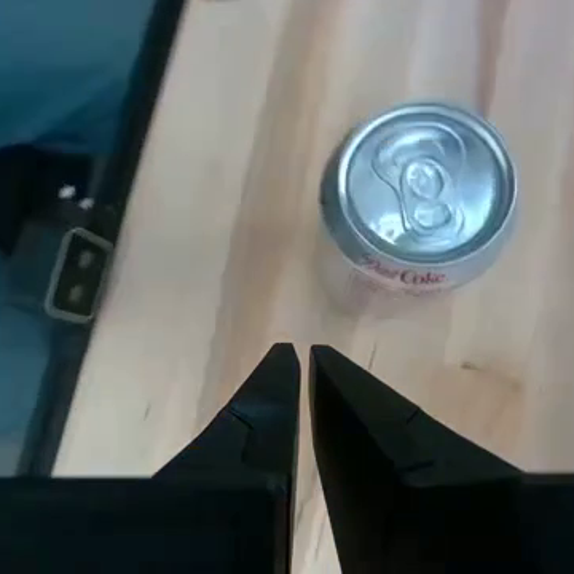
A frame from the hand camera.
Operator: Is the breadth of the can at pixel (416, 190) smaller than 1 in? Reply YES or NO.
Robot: NO
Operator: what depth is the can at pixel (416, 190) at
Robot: 0.159 m
